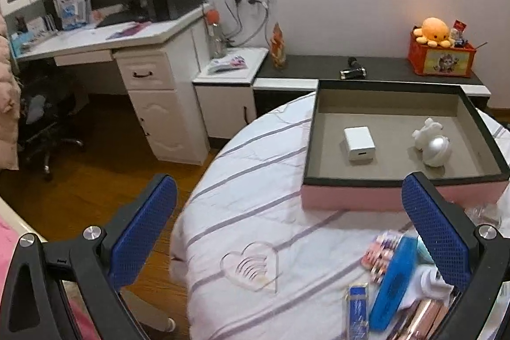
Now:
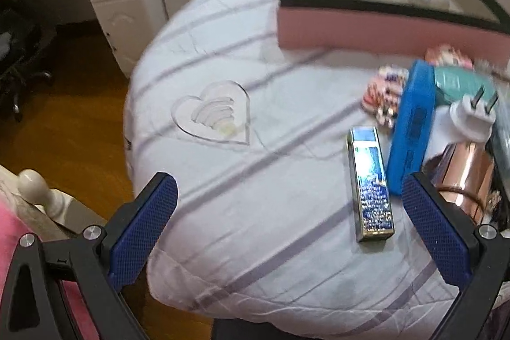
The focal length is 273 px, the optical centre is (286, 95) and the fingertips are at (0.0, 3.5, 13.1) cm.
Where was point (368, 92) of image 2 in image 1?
[366, 256]
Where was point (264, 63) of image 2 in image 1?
[290, 224]
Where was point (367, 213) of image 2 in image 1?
out of view
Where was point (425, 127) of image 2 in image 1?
[402, 288]
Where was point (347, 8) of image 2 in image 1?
[356, 185]
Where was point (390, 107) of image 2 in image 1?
[381, 268]
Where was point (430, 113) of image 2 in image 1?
[408, 276]
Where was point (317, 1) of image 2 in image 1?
[332, 181]
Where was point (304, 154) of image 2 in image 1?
[315, 300]
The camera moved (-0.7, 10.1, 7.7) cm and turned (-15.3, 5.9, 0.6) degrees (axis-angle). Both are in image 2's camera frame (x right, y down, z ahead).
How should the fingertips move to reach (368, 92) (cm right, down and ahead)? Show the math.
Match in image 1: (366, 256)
Lens distortion: too large to triangulate
Depth ≈ 21.5 cm
Right of the camera ≈ 6.7 cm
Down from the camera ≈ -0.2 cm
Offset = (right, down, depth) - fingertips = (6.7, -0.2, 21.5) - (0.0, 3.5, 13.1) = (6.7, -3.7, 8.4) cm
Would the fingertips close on that exact spot? no
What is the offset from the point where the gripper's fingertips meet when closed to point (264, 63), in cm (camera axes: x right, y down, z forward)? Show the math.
Match in image 1: (290, 224)
Lens distortion: too large to triangulate
Depth ≈ 25.4 cm
Right of the camera = (x - centre x) × depth / focal length = (264 - 286) × 25.4 / 273 = -2.0 cm
Down from the camera = (y - centre y) × depth / focal length = (63 - 95) × 25.4 / 273 = -3.0 cm
Offset = (right, down, depth) - fingertips = (-2.0, -3.0, 25.4) - (0.0, 3.5, 13.1) = (-2.0, -6.5, 12.3) cm
Would the fingertips close on that exact spot? no
